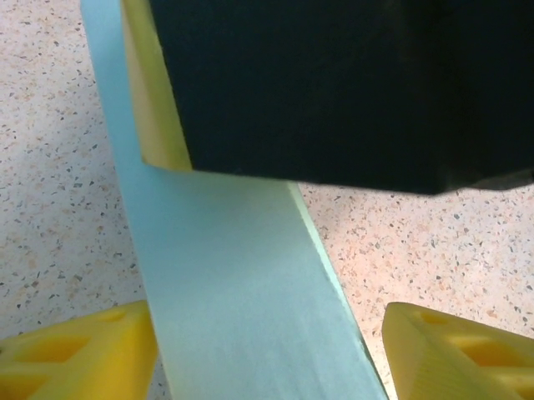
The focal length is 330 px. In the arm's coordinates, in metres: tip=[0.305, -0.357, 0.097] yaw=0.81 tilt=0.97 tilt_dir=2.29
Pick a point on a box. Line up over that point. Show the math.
Box: at (234, 274)
Spot straight below the gripper: (271, 318)
Offset right in the image ≈ -0.011 m
Offset up in the image ≈ 0.006 m
Image right, in the arm's axes = (cos(yaw), sin(yaw)) = (cos(0.81), sin(0.81)) = (0.689, 0.724)
Image up, in the arm's axes = (-sin(yaw), cos(yaw)) = (-0.724, 0.689)
Move = offset right × image right + offset up × image up = -0.011 × (0.689, 0.724) + 0.006 × (-0.724, 0.689) = (-0.012, -0.004) m
Goal = tip + move = (0.305, -0.357) + (-0.012, -0.004) = (0.293, -0.361) m
Length of the move = √((-0.012)² + (-0.004)²) = 0.013 m
Lined up to begin with (within 0.02 m)? 0.013 < 0.02, so yes
